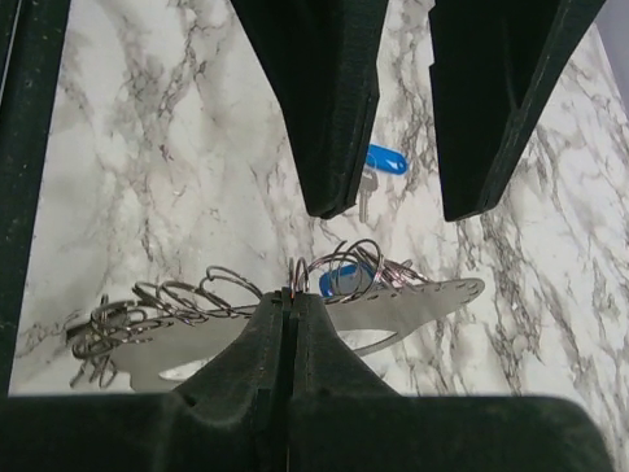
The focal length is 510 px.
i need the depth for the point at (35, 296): Around 29.8 centimeters
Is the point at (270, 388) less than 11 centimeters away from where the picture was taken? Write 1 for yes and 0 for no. 1
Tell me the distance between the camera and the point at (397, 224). Around 44.2 centimeters
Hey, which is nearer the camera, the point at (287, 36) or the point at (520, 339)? The point at (287, 36)
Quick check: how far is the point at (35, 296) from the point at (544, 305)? Around 43.2 centimeters
